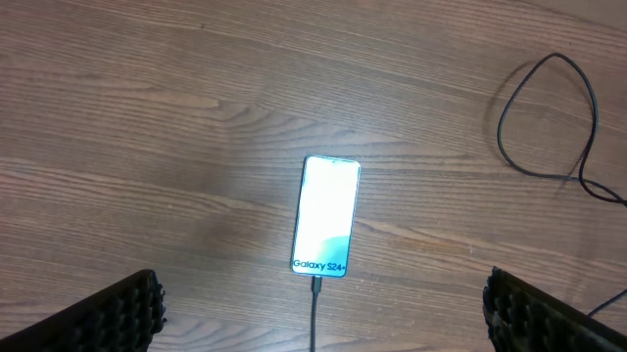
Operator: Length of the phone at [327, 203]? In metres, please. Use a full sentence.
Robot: At full length, the phone at [327, 203] measures close to 0.156 metres.
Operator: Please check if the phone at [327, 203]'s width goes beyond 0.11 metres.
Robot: no
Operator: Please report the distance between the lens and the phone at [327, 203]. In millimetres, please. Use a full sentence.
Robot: From the viewpoint of this photo, the phone at [327, 203] is 426 millimetres away.
